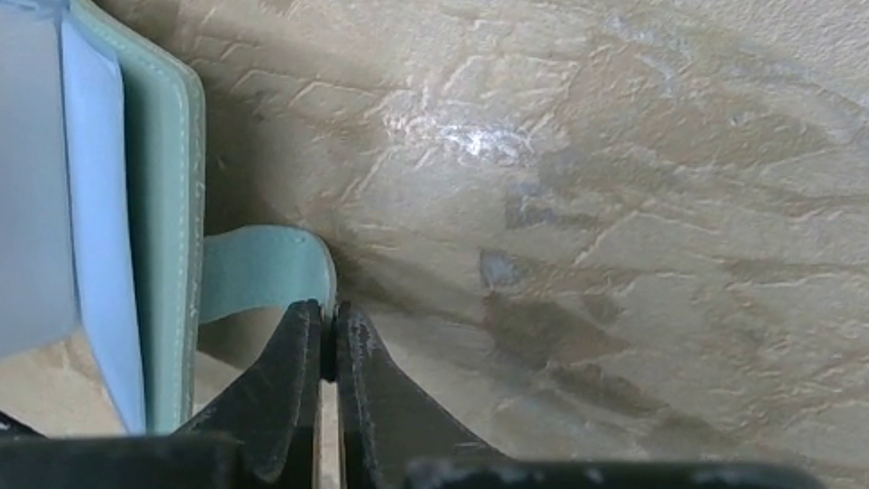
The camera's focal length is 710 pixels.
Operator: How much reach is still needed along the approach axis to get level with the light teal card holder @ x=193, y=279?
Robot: 0.005 m from the fingertips.
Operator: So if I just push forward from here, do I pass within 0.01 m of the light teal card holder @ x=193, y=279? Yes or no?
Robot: No
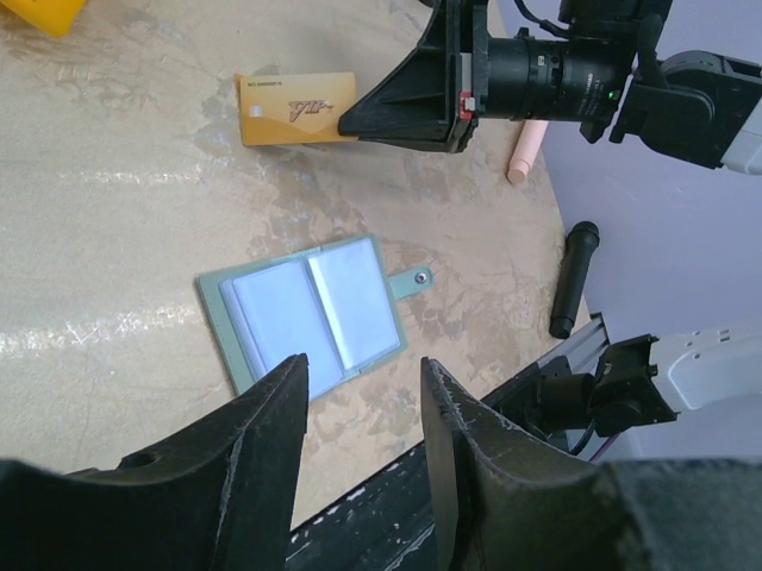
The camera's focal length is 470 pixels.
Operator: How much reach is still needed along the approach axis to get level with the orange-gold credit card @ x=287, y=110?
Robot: 0.243 m from the fingertips.
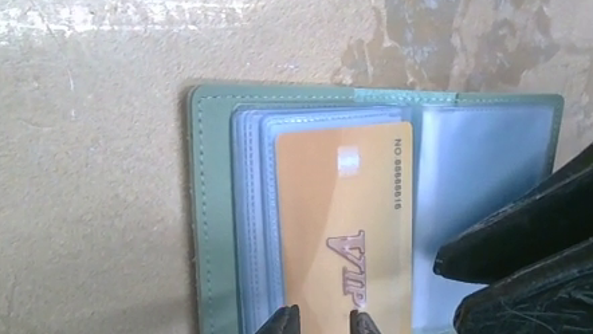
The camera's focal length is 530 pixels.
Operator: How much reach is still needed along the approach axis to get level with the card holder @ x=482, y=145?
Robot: 0.085 m from the fingertips.
